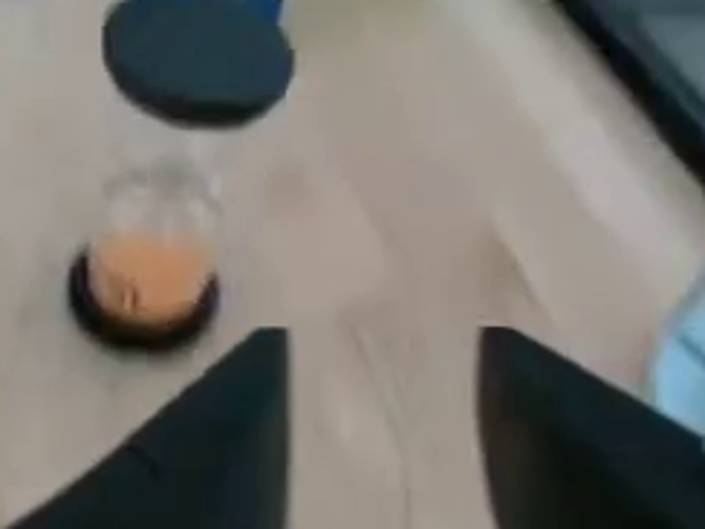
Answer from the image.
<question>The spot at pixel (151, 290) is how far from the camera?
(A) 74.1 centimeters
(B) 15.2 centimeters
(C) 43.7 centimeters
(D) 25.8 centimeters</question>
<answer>(D)</answer>
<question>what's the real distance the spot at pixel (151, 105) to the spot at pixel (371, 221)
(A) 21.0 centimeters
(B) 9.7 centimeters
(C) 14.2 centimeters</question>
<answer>(C)</answer>
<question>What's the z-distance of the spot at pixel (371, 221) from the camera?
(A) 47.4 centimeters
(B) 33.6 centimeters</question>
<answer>(B)</answer>
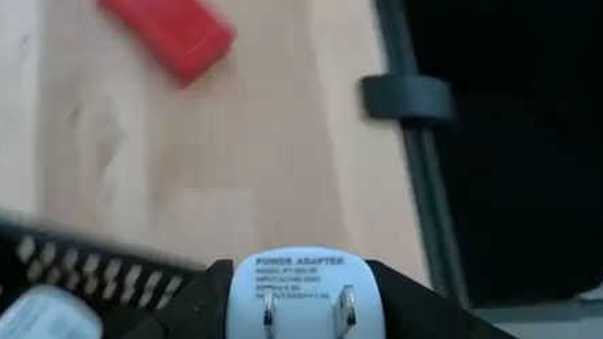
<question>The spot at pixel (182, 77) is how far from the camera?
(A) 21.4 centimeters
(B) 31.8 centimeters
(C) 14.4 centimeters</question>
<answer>(A)</answer>
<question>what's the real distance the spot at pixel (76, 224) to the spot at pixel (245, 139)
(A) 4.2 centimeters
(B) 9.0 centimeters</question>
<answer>(B)</answer>
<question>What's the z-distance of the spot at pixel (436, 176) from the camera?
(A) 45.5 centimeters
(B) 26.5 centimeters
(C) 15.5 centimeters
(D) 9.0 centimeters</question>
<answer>(B)</answer>
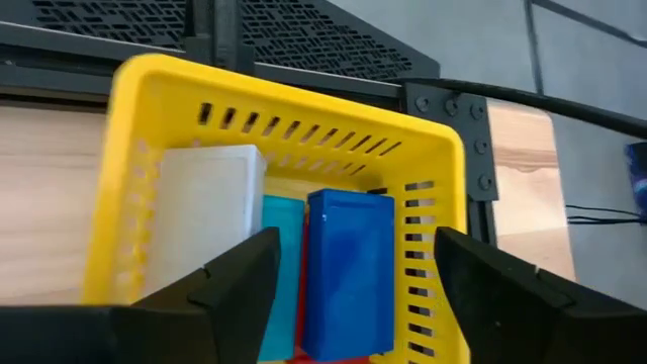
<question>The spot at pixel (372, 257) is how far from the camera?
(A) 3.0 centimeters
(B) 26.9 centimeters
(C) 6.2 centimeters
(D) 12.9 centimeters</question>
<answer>(D)</answer>
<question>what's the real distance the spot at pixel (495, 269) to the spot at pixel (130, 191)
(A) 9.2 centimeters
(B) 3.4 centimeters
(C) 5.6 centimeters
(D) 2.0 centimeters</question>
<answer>(A)</answer>
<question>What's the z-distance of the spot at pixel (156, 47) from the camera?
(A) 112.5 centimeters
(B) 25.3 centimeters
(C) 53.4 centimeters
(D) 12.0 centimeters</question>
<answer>(D)</answer>
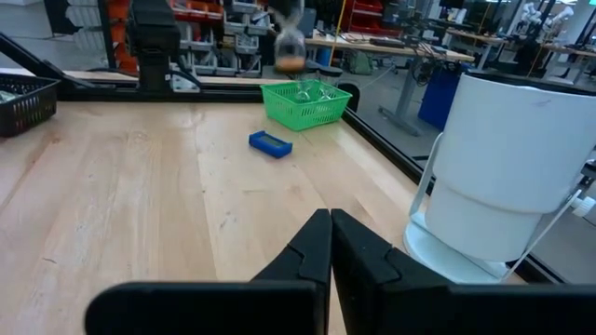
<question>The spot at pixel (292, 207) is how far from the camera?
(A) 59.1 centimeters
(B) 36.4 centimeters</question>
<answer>(B)</answer>
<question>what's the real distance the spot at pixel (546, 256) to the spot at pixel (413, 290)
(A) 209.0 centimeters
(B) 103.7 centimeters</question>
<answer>(A)</answer>
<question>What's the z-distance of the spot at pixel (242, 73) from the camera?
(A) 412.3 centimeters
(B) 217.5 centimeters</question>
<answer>(B)</answer>
